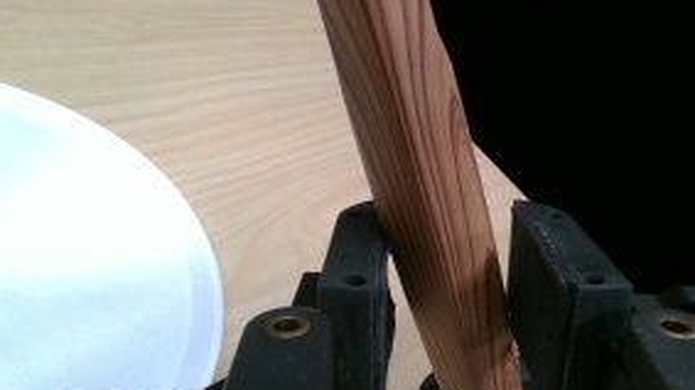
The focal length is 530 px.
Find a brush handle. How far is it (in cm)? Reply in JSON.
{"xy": [399, 82], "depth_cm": 8.2}
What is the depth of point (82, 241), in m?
0.21
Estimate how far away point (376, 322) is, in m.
0.09
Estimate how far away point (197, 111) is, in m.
0.31
